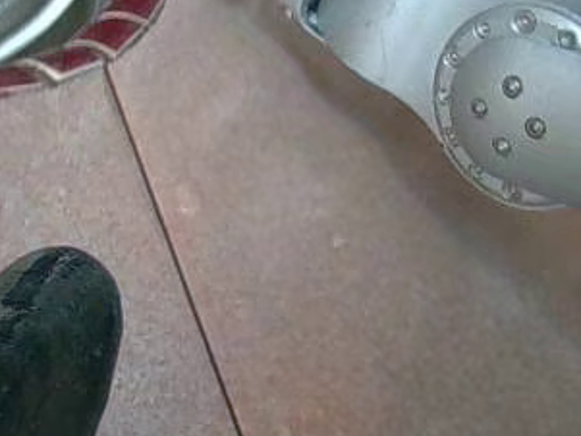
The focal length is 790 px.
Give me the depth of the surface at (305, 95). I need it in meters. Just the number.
0.210

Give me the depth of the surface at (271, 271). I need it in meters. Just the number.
0.170

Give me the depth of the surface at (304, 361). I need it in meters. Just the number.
0.159

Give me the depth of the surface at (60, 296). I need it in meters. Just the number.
0.086

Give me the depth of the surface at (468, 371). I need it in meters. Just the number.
0.178

